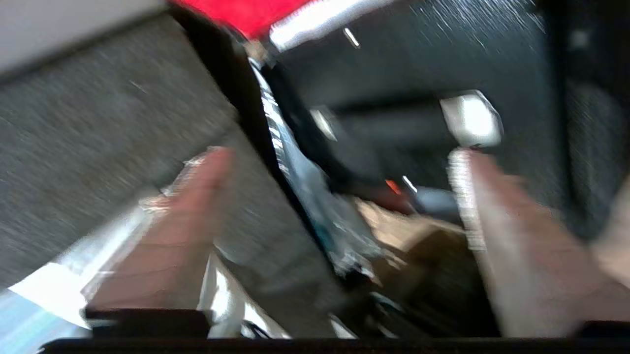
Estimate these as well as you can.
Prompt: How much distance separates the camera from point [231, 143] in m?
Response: I'd say 0.710 m.

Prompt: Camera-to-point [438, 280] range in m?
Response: The camera is 0.477 m from point [438, 280].

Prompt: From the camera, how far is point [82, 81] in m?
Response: Looks like 0.529 m.

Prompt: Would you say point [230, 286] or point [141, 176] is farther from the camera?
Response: Point [230, 286] sits farther back.

